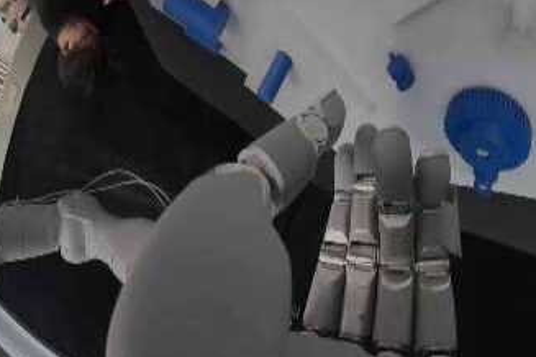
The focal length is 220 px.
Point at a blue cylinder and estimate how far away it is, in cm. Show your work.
Position in the image: (279, 67)
Endpoints: (264, 99), (286, 55)
Size in pixels = sqrt((286 - 264)^2 + (99 - 55)^2) = 49 px
Actual size ≈ 3.7 cm
Depth = focal length * actual size / size in pixels = 220 * 3.7 / 49 = 16.6 cm
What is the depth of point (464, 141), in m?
0.122
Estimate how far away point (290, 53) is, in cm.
18.8
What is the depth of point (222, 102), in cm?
56.4
